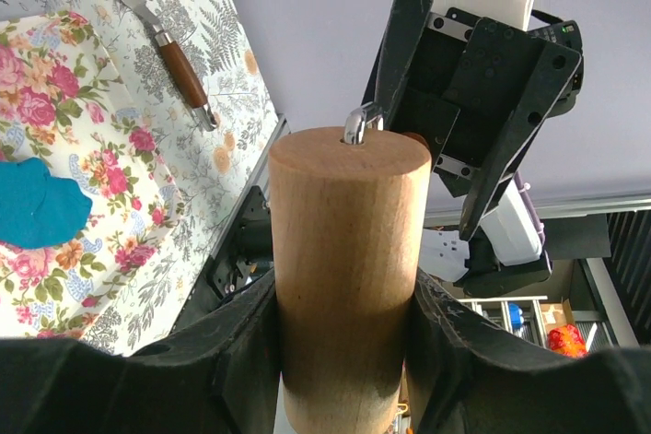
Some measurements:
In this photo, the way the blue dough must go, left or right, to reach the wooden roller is right.
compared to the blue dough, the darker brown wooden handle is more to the right in this shot.
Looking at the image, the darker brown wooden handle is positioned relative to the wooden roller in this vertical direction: up.
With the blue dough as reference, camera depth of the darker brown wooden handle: farther.
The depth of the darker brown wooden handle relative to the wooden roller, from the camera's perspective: farther.
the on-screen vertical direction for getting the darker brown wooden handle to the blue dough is down
